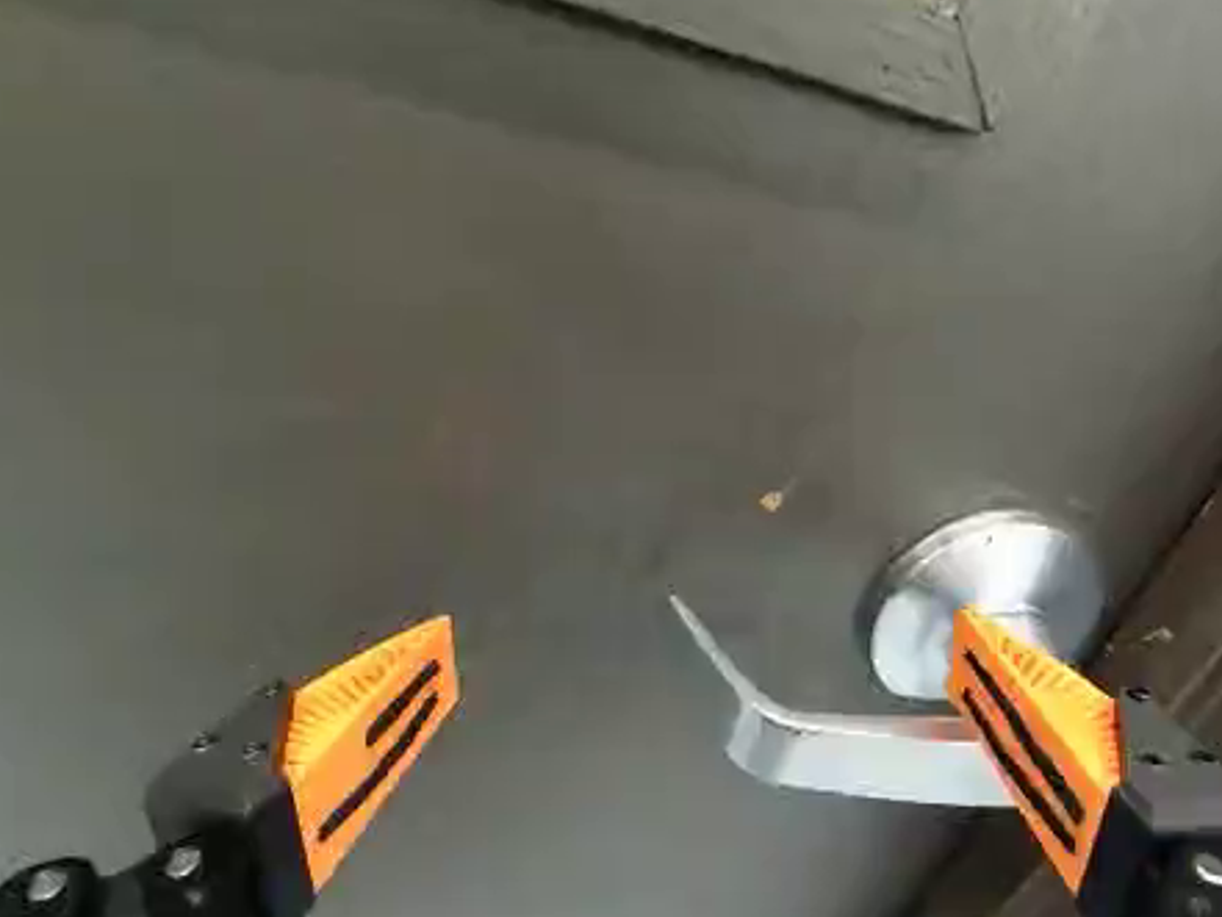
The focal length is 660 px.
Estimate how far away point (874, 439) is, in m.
0.199
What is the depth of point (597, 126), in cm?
15.1
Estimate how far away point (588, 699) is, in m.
0.236
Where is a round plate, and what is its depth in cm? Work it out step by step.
Position in the image: (1012, 566)
Edge pixels: (864, 634), (1095, 566)
Span in the image = sqrt((1095 - 864)^2 + (634 - 566)^2) = 241 px
Physical span: about 8.1 cm
Distance from the camera = focal length * physical span / span in the image = 660 * 8.1 / 241 = 22.2 cm
